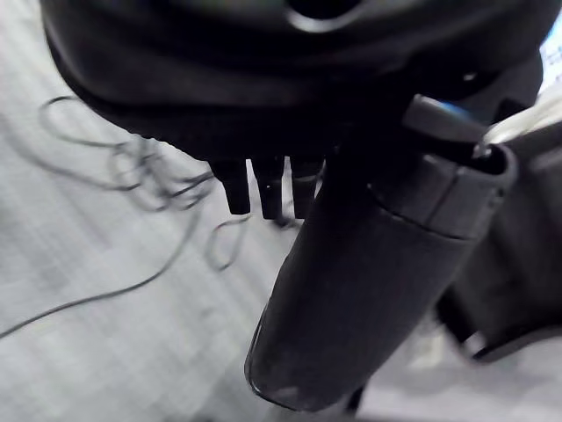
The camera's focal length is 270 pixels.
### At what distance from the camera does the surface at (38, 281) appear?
approx. 516 millimeters

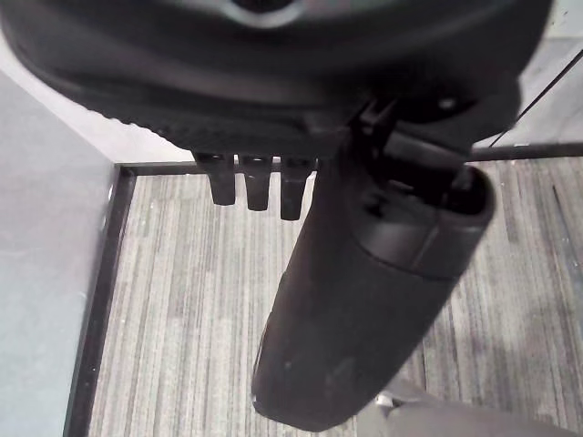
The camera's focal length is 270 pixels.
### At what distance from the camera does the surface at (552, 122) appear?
approx. 620 millimeters

